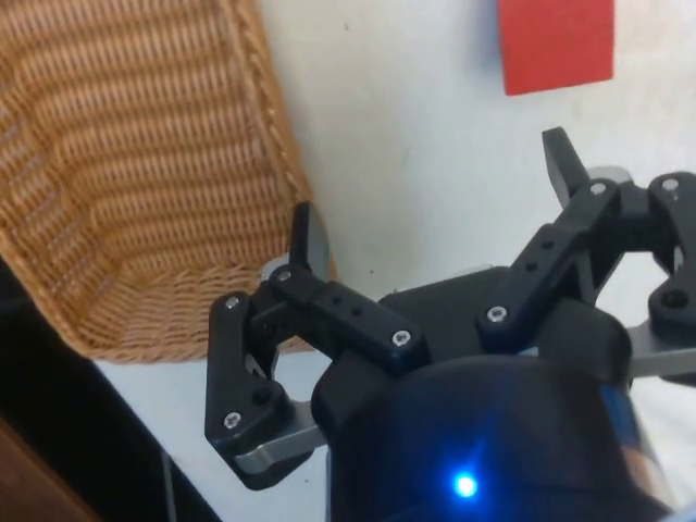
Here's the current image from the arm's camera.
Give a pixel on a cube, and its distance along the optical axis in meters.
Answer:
557,45, 0.30 metres
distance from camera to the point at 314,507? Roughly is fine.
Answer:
Roughly 0.69 metres.
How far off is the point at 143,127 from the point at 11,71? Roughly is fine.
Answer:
About 0.08 metres.
